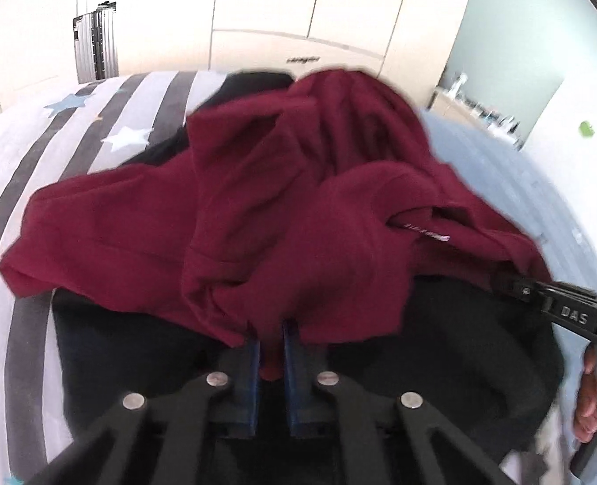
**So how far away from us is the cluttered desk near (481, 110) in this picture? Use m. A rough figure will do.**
In camera coordinates, the cluttered desk near (481, 110) has a depth of 0.99 meters.

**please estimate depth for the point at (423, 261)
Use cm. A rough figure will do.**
Looking through the camera, the point at (423, 261) is about 17 centimeters away.

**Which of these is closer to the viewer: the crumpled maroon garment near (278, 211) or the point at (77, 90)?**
Looking at the crumpled maroon garment near (278, 211) and the point at (77, 90), what sits nearer the lens is the crumpled maroon garment near (278, 211).

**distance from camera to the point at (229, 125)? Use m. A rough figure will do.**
Looking through the camera, the point at (229, 125) is about 0.11 meters away.

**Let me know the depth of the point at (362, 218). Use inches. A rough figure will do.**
The range from the camera to the point at (362, 218) is 5 inches.

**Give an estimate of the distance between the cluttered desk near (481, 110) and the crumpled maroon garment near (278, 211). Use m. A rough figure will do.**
Straight-line distance, the cluttered desk near (481, 110) to the crumpled maroon garment near (278, 211): 1.42 meters.

